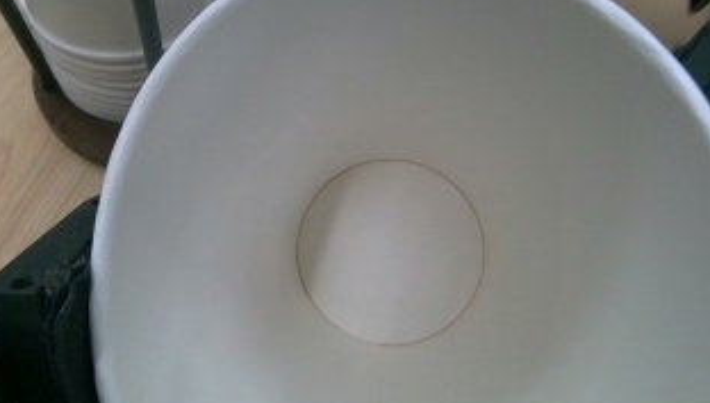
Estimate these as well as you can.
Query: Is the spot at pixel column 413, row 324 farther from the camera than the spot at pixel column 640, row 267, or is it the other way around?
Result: the spot at pixel column 413, row 324
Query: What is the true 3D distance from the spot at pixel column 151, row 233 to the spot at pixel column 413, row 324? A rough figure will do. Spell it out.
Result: three inches
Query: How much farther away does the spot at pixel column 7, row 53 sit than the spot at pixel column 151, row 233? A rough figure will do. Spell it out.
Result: six inches
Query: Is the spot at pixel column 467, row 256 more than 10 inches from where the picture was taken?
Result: no
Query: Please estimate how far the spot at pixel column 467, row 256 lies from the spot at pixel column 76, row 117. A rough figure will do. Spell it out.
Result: seven inches
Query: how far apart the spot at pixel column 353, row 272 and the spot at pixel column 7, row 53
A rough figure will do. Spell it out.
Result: nine inches
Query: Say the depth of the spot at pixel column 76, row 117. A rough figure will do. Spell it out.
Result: eight inches
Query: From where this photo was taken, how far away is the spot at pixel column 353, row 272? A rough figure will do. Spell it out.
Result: five inches
